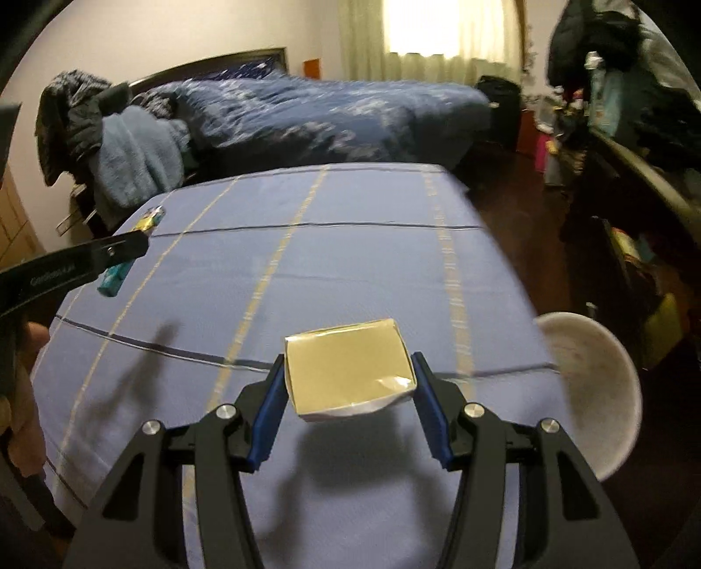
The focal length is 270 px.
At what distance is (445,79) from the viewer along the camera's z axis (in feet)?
6.77

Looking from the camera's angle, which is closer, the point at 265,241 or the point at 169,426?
the point at 169,426

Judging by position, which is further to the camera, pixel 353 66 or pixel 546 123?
pixel 353 66

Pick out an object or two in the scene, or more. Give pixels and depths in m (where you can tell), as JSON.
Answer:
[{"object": "small gold-faced white box", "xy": [351, 372], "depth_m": 0.102}, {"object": "dark cluttered cabinet", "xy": [635, 175]}, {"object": "blue quilt", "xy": [329, 114], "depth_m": 0.486}, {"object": "white bin", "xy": [600, 394]}]

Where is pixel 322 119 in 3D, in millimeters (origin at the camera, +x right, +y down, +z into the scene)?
(-63, -358, 481)

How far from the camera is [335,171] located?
38.4 centimetres

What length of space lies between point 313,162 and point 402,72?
9.339 feet

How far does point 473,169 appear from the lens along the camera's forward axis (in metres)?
1.68

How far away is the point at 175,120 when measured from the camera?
0.58 metres

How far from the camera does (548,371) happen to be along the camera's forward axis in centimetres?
14.3

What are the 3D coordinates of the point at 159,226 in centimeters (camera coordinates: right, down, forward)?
(-28.8, -9.6, 31.9)

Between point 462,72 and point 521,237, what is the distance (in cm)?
216.4

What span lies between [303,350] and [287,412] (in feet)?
0.20

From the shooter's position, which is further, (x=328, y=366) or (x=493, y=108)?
(x=493, y=108)

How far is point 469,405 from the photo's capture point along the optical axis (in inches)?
2.87

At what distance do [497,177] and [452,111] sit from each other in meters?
1.14

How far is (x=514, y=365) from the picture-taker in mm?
151

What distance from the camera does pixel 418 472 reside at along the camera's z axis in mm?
113
